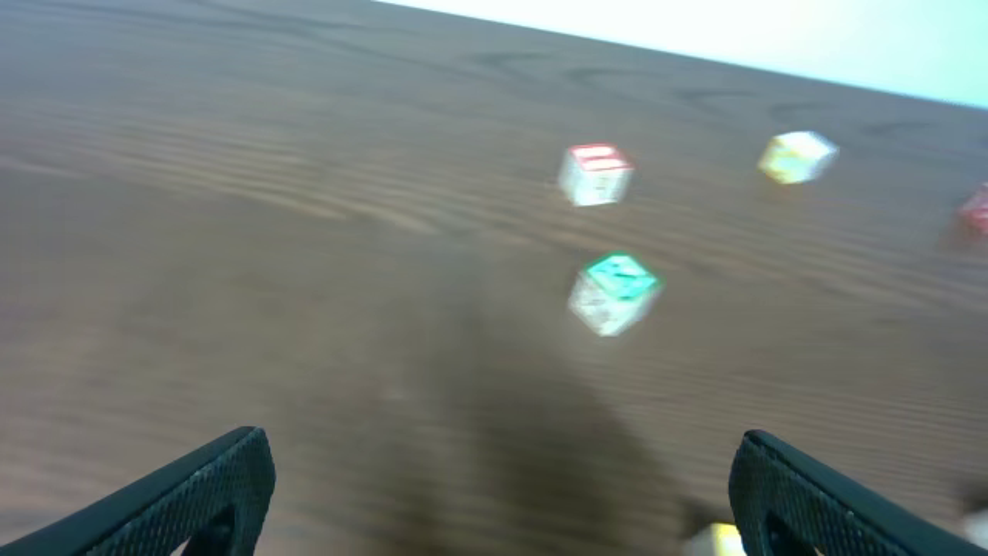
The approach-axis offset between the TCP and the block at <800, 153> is 13 inches.
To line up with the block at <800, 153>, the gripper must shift right.
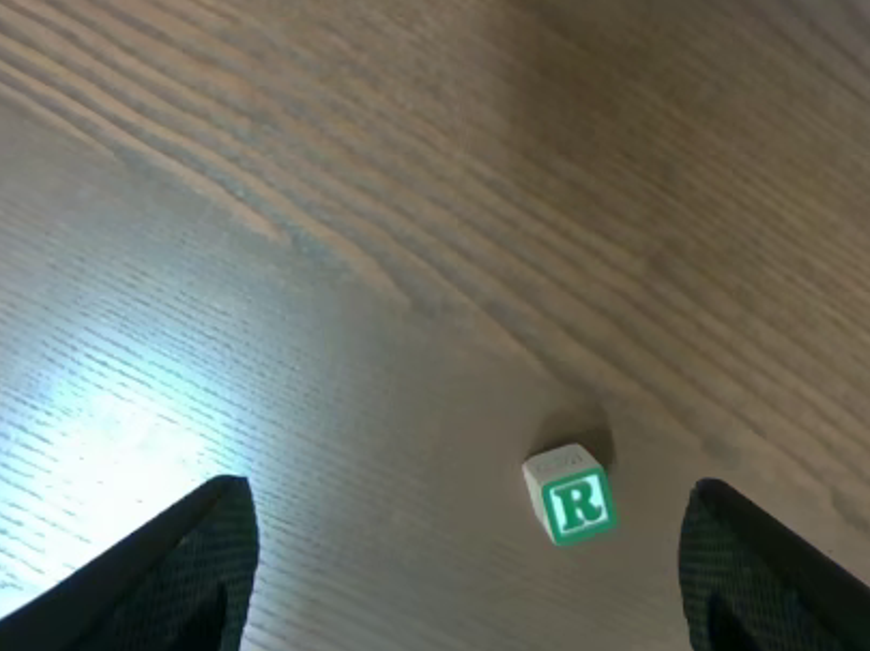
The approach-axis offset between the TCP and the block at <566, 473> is 6 inches.
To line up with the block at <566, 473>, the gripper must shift right.
